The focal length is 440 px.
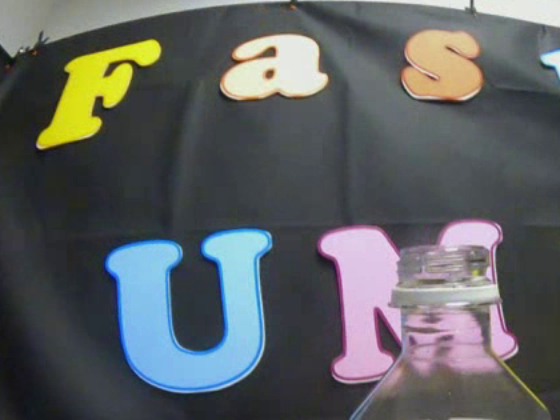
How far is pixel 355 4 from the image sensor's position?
1061 millimetres

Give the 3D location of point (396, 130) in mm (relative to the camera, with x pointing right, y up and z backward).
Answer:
(223, 190, -860)

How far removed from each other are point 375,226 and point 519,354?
37.6 cm

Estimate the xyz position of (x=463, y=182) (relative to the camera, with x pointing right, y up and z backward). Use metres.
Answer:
(0.351, 0.070, -0.803)

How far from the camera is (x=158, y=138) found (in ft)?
2.874

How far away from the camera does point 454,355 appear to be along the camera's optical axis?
10.0 centimetres

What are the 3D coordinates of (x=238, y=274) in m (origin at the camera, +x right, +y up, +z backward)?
(-0.073, -0.118, -0.738)

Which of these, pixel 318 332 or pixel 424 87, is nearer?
pixel 318 332

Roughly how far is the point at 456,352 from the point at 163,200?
0.762 metres

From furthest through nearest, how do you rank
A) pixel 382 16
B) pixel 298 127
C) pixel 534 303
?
pixel 382 16, pixel 298 127, pixel 534 303

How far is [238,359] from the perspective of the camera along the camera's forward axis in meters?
0.675

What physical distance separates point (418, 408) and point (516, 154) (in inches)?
35.18

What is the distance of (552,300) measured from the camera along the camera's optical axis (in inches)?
26.99

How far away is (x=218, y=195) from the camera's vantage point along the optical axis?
2.646ft

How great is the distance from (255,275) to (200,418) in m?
0.285

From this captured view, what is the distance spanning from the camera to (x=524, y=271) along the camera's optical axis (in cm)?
71.4

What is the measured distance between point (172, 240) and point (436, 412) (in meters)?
0.719

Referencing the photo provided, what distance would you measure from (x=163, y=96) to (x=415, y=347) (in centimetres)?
94.1

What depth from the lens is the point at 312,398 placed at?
0.641m

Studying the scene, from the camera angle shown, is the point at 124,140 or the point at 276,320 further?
the point at 124,140

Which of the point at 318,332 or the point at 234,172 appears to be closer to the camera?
the point at 318,332

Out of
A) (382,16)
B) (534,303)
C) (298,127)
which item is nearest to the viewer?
(534,303)

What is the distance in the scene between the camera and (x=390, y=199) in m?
0.788
